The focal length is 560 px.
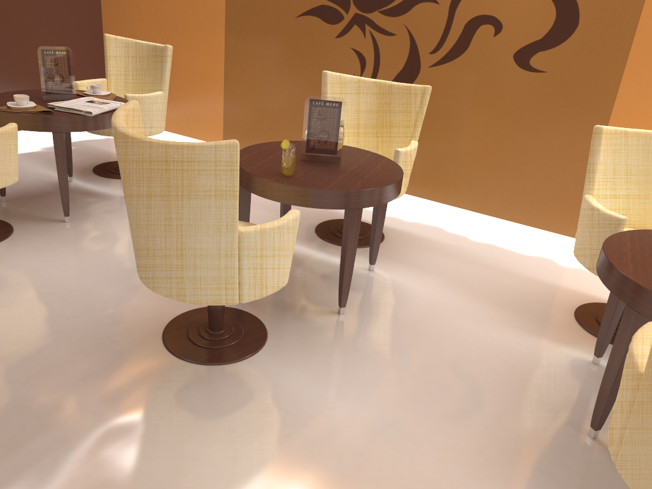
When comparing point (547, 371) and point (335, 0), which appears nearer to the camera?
point (547, 371)

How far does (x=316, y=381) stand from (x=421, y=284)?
44.3 inches

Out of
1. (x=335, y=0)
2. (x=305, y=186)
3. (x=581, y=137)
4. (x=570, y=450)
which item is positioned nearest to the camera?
(x=570, y=450)

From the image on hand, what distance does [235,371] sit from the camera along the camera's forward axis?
7.81 ft

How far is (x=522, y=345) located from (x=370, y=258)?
987 mm

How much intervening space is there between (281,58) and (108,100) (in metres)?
1.52

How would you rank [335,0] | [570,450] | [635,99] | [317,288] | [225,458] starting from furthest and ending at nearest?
[335,0] > [635,99] > [317,288] > [570,450] > [225,458]

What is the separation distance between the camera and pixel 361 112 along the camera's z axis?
385 centimetres

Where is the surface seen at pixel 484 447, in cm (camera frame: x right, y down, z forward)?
(59, 76, 211)

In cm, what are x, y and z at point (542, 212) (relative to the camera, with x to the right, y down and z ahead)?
(152, -22, 395)

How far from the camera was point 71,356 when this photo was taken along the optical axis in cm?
237

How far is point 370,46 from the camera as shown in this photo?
4197 millimetres

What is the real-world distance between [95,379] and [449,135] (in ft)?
9.58

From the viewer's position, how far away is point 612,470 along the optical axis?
6.77ft

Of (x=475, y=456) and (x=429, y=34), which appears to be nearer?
(x=475, y=456)

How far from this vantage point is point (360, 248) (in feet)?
12.0

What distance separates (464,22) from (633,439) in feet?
10.1

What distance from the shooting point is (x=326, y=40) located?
436 centimetres

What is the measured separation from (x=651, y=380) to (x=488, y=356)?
1269 millimetres

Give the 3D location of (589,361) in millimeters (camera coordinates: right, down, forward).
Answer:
(1262, 559, 2701)

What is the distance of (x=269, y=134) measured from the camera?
193 inches

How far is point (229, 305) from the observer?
2858mm

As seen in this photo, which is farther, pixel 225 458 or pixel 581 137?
pixel 581 137
